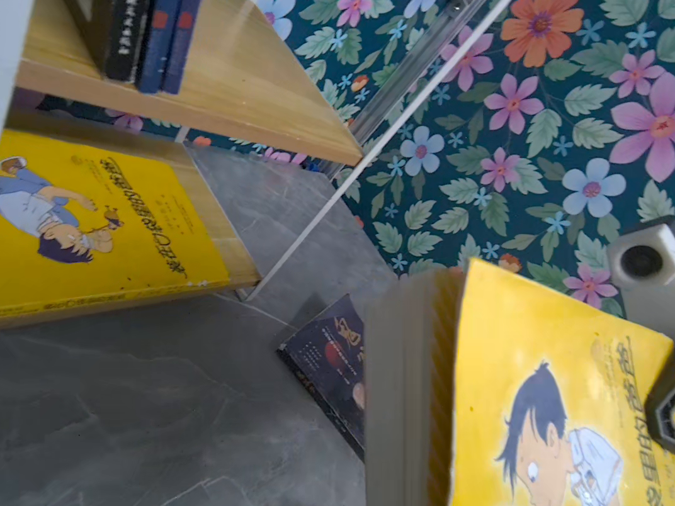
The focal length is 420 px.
The camera sees point (556, 52) at a depth of 75.0 cm.
From the viewpoint of this photo, point (403, 50) is 82.8 cm away.
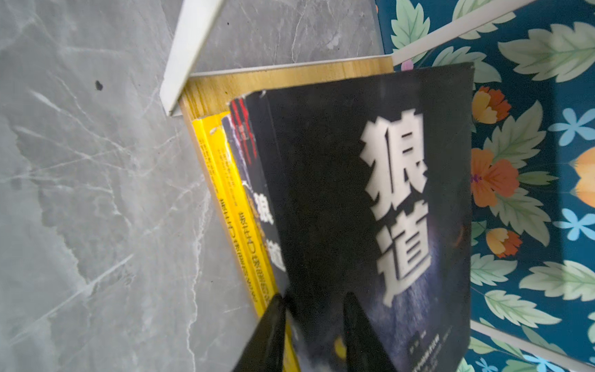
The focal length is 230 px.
The camera sees point (541, 68) at a depth of 19.9 cm.
From the viewpoint of this photo, point (46, 351) is 12.4 cm away.
